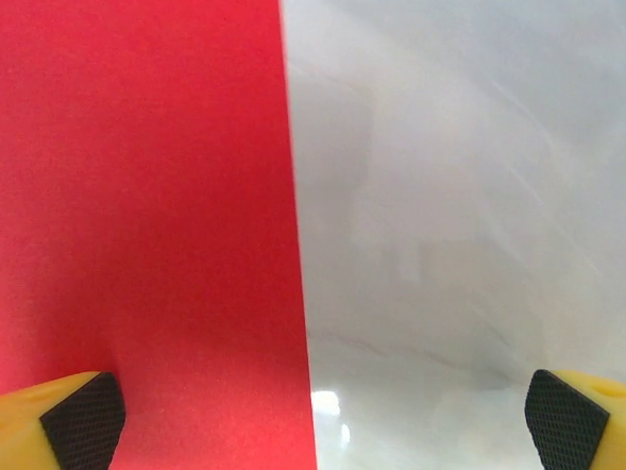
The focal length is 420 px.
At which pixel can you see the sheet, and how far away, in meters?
(141,223), 0.084 meters

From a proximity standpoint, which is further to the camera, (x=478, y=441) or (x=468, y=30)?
(x=478, y=441)

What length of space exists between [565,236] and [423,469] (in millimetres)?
65

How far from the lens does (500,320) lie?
9.3 cm

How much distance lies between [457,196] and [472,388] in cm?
4.6

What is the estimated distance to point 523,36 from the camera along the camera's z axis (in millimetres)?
79

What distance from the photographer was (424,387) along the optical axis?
0.096 meters

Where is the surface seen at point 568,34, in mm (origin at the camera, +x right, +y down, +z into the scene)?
(49, -39, 79)

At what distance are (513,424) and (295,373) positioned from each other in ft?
0.180

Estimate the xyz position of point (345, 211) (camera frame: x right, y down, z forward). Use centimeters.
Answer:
(0.7, -0.5, 8.6)

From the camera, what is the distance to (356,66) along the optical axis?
0.260ft

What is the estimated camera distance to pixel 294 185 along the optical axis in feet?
0.276

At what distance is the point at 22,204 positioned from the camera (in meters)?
0.082

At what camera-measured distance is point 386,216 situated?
0.086 metres

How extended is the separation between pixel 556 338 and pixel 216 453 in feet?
0.275

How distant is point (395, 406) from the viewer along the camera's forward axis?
0.097 metres
